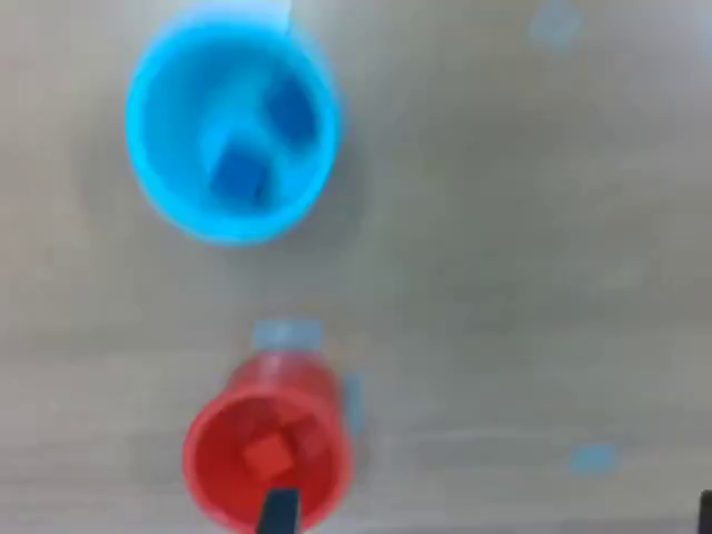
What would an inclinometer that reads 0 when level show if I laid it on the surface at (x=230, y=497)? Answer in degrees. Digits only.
89
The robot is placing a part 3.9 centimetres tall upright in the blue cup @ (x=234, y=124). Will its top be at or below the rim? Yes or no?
yes
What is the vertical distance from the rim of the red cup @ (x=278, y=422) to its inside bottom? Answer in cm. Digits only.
6.6
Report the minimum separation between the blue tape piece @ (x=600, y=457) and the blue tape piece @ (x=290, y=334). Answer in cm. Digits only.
18.5
